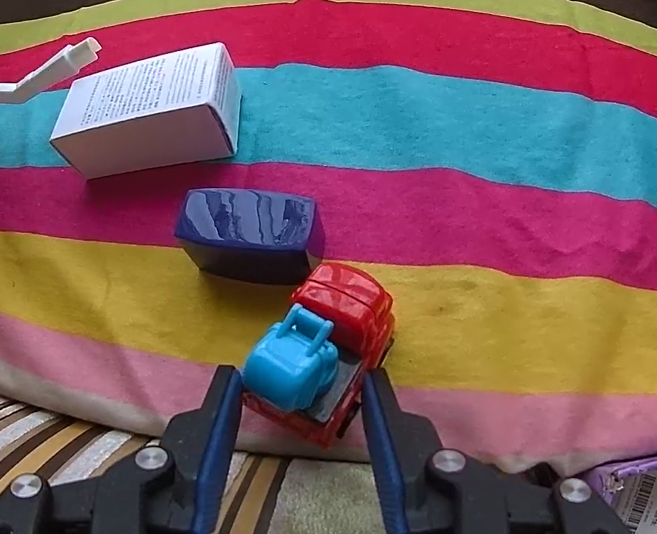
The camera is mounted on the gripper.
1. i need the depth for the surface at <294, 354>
Around 0.111 m.
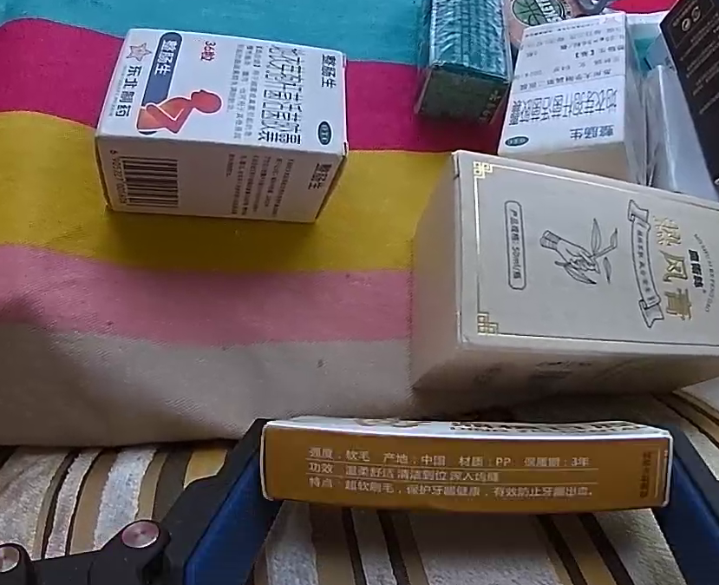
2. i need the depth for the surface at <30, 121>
Around 0.141 m.
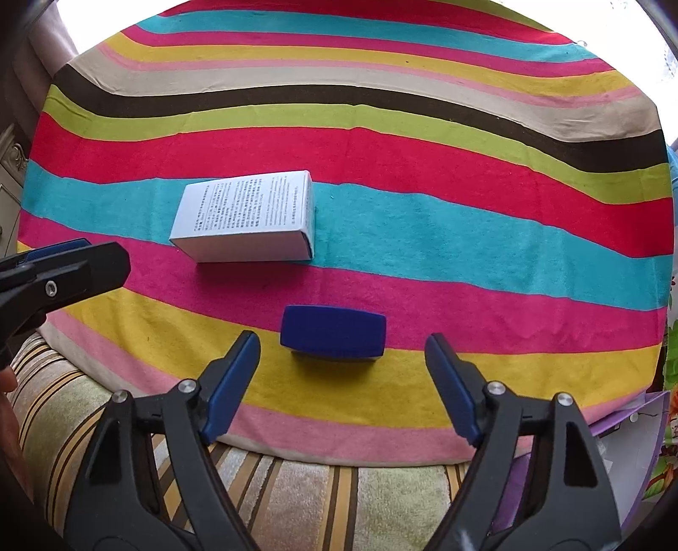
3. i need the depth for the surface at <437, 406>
Around 0.124 m.
